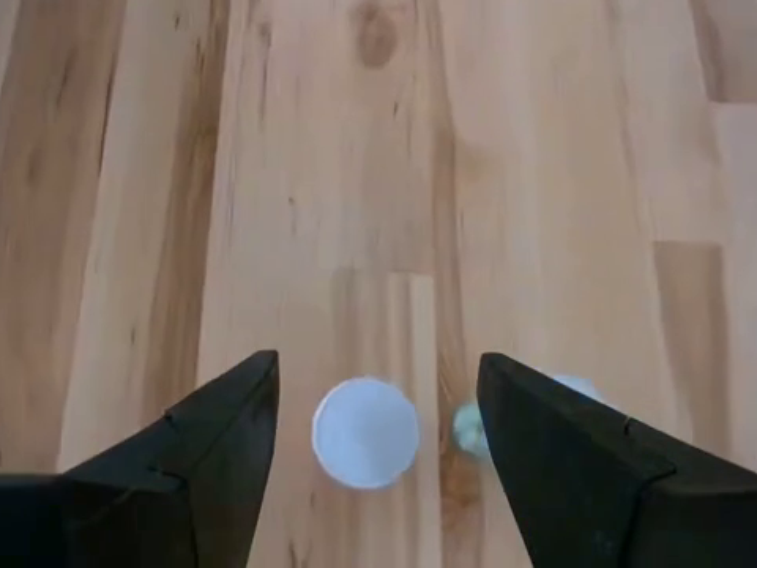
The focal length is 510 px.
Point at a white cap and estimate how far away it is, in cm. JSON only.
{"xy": [365, 426], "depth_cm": 12.4}
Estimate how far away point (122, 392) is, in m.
0.18
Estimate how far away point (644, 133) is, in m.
0.23
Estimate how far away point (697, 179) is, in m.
0.22
